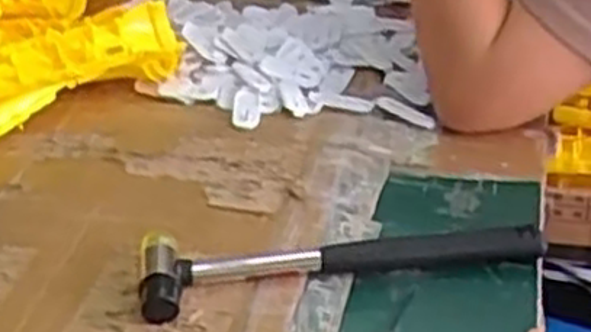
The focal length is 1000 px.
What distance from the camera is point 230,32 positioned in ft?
2.799

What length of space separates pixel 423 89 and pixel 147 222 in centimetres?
26.6

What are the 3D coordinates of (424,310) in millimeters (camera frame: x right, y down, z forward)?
(74, 83, 570)

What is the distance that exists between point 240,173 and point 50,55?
19.4 cm

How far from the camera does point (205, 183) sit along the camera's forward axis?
0.686m

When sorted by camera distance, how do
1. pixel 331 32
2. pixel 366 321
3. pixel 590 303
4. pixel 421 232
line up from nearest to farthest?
pixel 366 321 < pixel 421 232 < pixel 331 32 < pixel 590 303

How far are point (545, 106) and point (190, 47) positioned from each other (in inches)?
11.38

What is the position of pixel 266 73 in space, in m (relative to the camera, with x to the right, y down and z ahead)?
(-0.023, -0.074, 0.795)

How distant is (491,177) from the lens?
2.264 feet

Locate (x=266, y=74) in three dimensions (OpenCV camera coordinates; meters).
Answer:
(-0.023, -0.072, 0.794)

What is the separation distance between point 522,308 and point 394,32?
377mm

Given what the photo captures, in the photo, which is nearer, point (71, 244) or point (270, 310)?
point (270, 310)

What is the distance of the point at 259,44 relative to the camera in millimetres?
835

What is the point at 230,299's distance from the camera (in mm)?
579

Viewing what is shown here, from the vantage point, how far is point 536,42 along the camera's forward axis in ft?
2.291

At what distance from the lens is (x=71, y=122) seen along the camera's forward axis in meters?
0.779

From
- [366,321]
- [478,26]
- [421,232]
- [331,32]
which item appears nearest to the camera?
[366,321]

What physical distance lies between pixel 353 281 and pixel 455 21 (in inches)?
8.72

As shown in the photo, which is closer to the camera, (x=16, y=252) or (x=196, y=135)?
(x=16, y=252)

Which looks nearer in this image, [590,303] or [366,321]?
[366,321]

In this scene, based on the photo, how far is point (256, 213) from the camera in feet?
2.123

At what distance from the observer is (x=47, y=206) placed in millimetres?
671

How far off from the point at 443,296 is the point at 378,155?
157 mm
